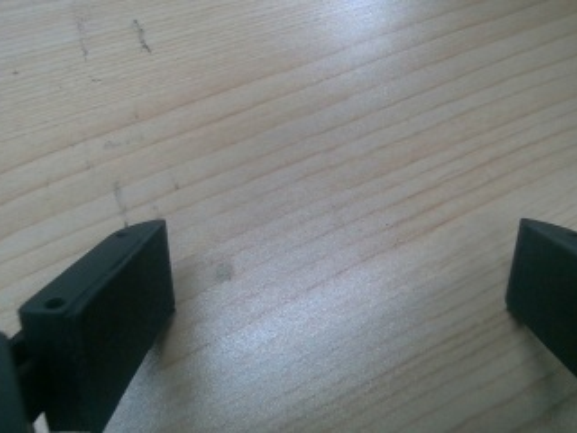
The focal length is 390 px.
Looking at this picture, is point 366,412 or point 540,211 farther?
point 540,211

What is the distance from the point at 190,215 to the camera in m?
0.11

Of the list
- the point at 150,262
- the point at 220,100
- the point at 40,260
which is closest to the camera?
the point at 150,262

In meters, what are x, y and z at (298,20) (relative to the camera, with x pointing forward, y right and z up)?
(0.151, 0.004, 0.076)

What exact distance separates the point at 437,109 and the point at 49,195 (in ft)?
0.41

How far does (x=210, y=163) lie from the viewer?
0.398 ft

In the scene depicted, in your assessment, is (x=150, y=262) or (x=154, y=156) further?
(x=154, y=156)

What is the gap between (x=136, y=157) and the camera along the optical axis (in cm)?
12.3

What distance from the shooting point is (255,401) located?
0.299ft

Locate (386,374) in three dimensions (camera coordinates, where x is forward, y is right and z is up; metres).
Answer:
(0.093, 0.024, -0.038)

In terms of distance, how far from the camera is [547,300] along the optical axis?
0.08 metres

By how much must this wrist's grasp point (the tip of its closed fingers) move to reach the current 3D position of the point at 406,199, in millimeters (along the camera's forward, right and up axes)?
(1, 22, 13)

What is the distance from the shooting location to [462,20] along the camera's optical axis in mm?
150

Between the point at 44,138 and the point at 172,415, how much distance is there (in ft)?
0.31

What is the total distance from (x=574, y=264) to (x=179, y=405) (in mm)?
88

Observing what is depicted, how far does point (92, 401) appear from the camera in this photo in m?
0.06

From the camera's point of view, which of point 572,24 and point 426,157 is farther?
point 572,24

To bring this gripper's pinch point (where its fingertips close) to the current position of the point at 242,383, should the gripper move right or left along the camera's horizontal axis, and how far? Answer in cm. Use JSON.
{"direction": "left", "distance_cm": 2.4}

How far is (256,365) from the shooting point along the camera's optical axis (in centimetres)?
9.5

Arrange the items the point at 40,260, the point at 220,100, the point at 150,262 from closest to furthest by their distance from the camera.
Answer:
the point at 150,262 → the point at 40,260 → the point at 220,100

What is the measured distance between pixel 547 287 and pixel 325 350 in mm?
51

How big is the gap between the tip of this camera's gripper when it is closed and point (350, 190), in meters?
0.02

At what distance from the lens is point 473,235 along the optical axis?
10.9 centimetres

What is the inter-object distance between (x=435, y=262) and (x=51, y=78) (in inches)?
5.58

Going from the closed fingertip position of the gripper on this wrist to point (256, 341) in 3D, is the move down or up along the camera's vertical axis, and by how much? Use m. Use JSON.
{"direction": "down", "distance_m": 0.024}

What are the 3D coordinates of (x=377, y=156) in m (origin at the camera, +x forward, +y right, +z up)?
(0.121, 0.028, 0.019)

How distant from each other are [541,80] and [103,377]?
0.518 ft
